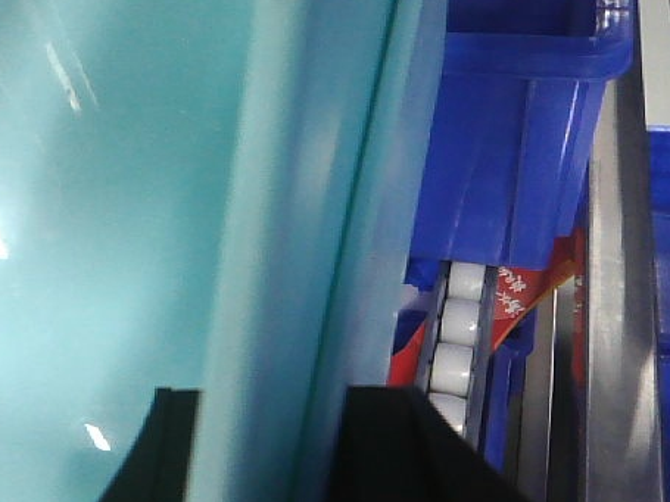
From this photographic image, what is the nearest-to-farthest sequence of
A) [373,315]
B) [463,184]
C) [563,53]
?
[373,315] → [563,53] → [463,184]

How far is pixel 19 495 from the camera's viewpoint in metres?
0.20

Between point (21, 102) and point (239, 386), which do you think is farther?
point (21, 102)

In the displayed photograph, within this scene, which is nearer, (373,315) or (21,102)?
(373,315)

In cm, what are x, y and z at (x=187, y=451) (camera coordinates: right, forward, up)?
(-1.8, 8.8, -2.4)

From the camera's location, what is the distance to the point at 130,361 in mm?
194

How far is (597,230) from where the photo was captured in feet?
1.54

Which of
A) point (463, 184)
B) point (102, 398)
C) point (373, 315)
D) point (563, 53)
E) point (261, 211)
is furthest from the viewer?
point (463, 184)

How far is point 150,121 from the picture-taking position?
0.20m

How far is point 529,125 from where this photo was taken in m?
0.37

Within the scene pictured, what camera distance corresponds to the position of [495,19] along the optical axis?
0.64 m

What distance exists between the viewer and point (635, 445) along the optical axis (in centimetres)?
38.5

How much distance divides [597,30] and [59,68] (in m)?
0.24

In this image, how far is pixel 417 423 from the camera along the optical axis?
0.10m

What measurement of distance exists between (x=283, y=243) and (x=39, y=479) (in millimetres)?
158

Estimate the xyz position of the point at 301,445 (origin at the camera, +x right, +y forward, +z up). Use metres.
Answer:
(-0.004, 0.088, -0.023)

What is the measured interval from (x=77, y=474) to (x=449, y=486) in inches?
5.65

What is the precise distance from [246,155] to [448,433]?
0.157 feet

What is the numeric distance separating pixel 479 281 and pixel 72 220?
1.154ft

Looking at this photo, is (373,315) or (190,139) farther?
(190,139)

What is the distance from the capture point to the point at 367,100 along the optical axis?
0.329 feet

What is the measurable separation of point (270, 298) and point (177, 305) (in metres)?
0.12

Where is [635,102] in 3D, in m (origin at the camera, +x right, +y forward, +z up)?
(0.221, 0.558, 0.110)
